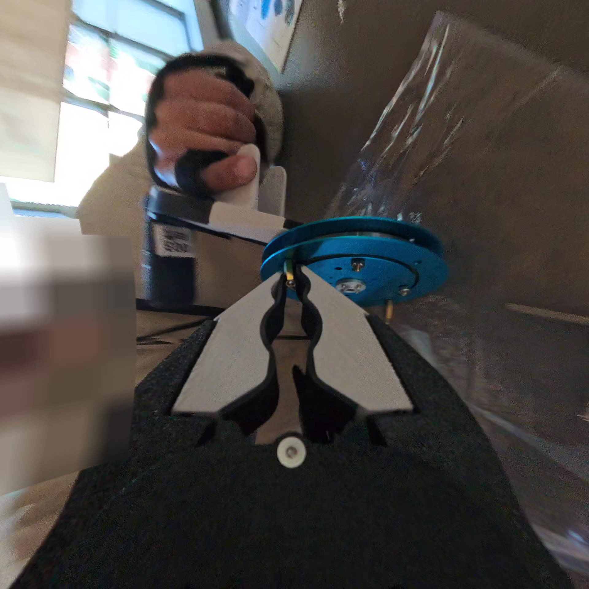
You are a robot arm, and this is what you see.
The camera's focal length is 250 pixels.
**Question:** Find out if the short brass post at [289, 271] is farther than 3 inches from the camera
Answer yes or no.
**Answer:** Yes.

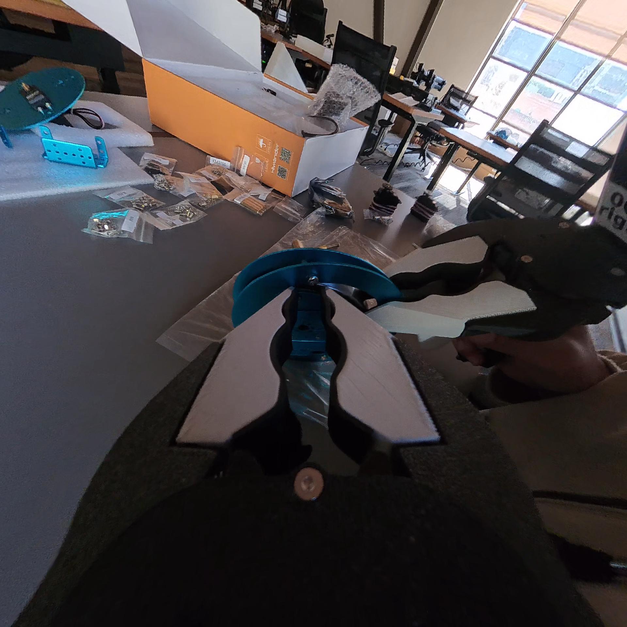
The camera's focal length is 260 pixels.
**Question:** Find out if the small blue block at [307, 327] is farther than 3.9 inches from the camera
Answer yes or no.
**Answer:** Yes.

